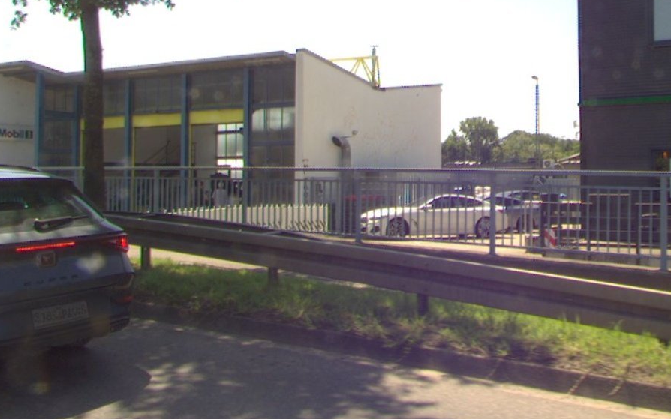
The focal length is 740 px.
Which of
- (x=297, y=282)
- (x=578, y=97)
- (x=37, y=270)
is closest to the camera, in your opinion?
(x=37, y=270)

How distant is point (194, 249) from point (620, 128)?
11392mm

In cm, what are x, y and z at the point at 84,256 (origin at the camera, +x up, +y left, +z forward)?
(-29, 163, 530)

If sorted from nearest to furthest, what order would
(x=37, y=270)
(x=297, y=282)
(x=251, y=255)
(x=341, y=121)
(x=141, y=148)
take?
(x=37, y=270)
(x=251, y=255)
(x=297, y=282)
(x=341, y=121)
(x=141, y=148)

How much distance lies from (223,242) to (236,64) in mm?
21345

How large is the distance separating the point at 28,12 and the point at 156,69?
769 inches

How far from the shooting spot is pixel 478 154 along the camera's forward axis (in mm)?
69529

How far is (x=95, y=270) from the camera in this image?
5257 mm

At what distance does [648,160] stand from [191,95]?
19269 millimetres

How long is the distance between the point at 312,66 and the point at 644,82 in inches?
549

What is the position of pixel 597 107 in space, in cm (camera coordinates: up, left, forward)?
(225, -601, 1617)

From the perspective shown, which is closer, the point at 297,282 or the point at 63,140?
the point at 297,282

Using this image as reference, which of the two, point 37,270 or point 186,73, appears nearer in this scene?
point 37,270

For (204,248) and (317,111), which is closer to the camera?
(204,248)

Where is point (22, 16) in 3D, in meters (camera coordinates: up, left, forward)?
(2.54, 4.16, 10.70)

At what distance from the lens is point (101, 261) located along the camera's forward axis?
5333 millimetres

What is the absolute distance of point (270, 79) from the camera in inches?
1084

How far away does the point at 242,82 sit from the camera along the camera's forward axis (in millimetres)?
28477

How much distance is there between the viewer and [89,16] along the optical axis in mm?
9650

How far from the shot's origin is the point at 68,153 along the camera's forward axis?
34.6 metres

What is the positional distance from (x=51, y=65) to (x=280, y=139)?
1136 centimetres

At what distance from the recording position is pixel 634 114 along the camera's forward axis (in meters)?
15.6

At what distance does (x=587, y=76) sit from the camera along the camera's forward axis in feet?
53.3
